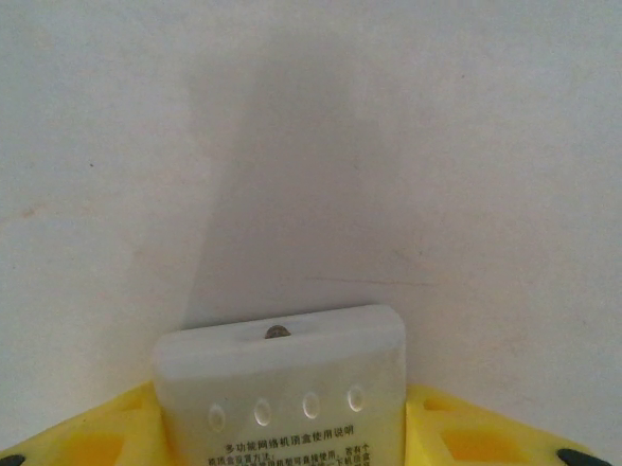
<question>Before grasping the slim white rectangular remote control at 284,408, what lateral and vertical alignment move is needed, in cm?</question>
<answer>0.1 centimeters to the left and 1.2 centimeters up</answer>
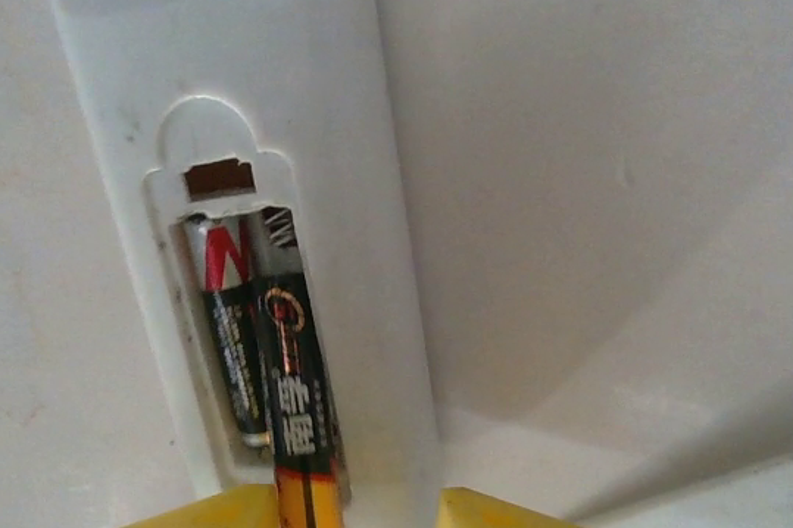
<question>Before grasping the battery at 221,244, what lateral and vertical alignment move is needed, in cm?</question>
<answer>2.2 centimeters to the left and 4.0 centimeters up</answer>
